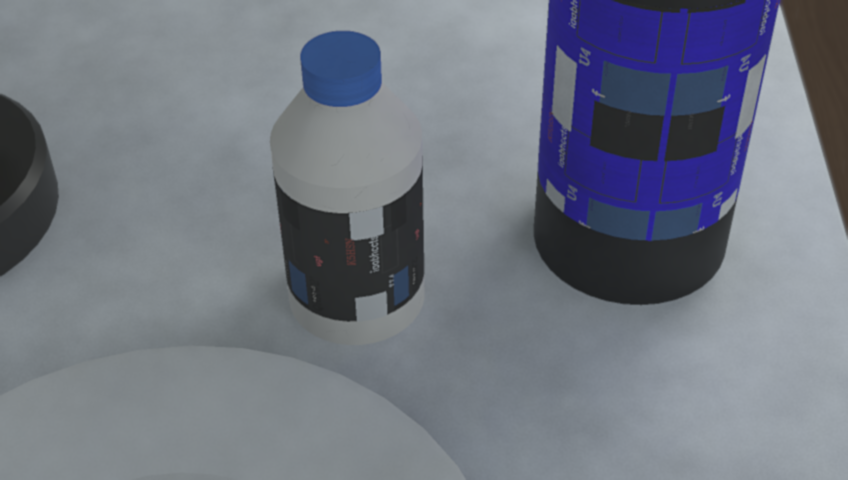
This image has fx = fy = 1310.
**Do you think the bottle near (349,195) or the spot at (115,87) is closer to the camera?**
the bottle near (349,195)

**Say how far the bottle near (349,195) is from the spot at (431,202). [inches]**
5.0 in

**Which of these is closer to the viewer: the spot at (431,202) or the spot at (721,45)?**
the spot at (721,45)

